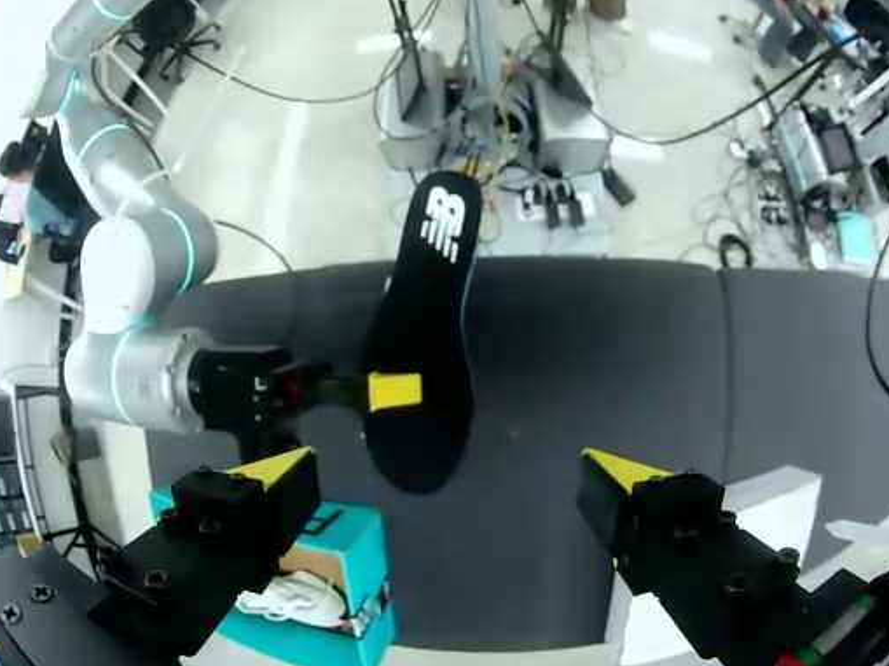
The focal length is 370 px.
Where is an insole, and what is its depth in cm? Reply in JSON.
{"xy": [425, 326], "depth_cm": 27.8}
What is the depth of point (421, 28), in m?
1.620
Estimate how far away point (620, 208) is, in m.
1.290
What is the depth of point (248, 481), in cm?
7.3
